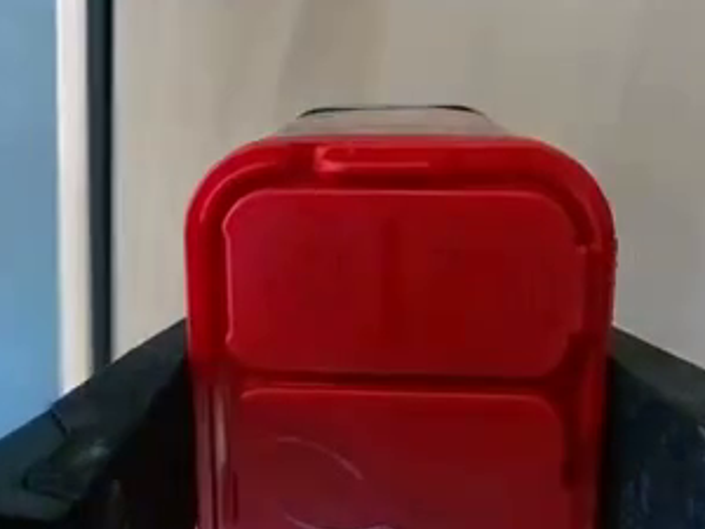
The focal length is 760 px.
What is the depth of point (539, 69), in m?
0.175
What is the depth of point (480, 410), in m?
0.079
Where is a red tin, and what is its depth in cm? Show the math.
Location: (400, 370)
Opposite edges: (189, 369), (605, 369)
Size in the image = 605 − 189 = 416 px
Real size ≈ 4.4 cm
Depth = focal length × real size / size in the image = 760 × 4.4 / 416 = 8.0 cm
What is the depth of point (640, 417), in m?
0.079
